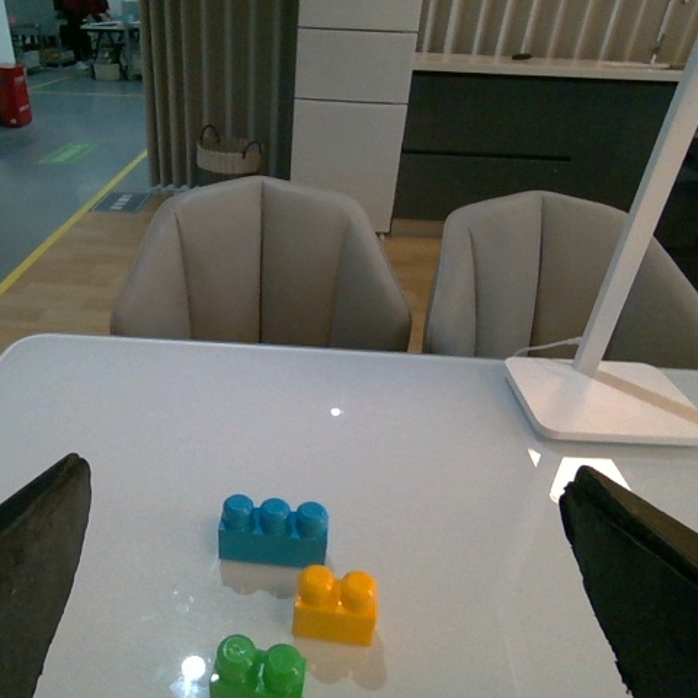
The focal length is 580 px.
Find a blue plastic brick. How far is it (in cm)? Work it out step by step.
Pixel: (268, 534)
Opposite edges: (220, 526), (326, 536)
Apparent size = √((326 − 220)² + (536 − 526)²) = 106 px
Real size ≈ 9.1 cm
Distance from the camera = focal length × real size ÷ apparent size = 580 × 9.1 ÷ 106 = 49.8 cm
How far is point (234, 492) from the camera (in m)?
0.604
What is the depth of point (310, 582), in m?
0.437
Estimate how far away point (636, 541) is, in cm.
8.1
